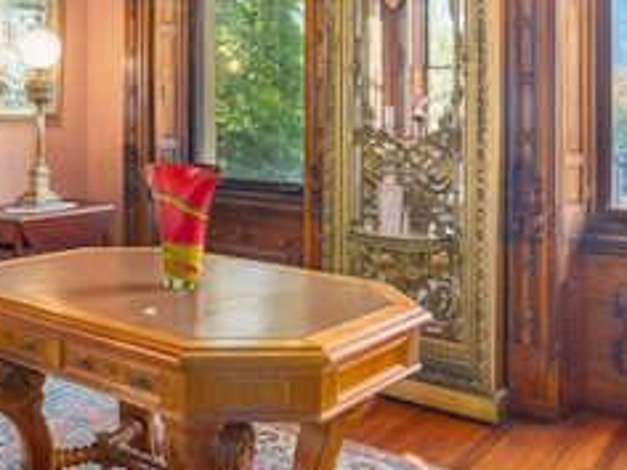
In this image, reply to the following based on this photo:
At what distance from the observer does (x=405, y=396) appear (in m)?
3.58

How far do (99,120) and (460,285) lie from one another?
7.74 ft

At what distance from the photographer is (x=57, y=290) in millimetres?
2055

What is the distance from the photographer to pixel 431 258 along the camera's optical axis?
3.46 m

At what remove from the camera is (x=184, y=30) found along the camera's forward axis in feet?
14.1

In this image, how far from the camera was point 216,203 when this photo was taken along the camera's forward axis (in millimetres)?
4308

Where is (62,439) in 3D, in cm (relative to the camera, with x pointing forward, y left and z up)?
(296, 97, -77)

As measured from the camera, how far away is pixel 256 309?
6.49ft

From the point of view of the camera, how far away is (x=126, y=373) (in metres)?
1.77

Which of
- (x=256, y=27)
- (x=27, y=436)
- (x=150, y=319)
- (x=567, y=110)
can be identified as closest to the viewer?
(x=150, y=319)

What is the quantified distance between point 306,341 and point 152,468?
881 mm

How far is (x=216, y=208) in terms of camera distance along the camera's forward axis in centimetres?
433

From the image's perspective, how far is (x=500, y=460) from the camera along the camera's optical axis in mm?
3035

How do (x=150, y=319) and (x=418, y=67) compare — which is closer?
(x=150, y=319)

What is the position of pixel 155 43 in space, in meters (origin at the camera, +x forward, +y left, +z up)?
(4.19, 0.92, 1.10)

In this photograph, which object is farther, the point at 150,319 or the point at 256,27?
the point at 256,27

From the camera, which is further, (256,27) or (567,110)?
(256,27)

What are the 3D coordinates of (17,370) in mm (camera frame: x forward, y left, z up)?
(2235, 881, -394)

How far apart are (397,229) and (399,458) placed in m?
1.01

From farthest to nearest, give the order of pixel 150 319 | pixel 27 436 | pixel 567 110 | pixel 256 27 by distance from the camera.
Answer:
1. pixel 256 27
2. pixel 567 110
3. pixel 27 436
4. pixel 150 319

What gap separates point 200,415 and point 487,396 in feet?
6.40

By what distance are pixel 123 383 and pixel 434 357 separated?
196 cm

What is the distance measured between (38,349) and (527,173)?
2126 millimetres
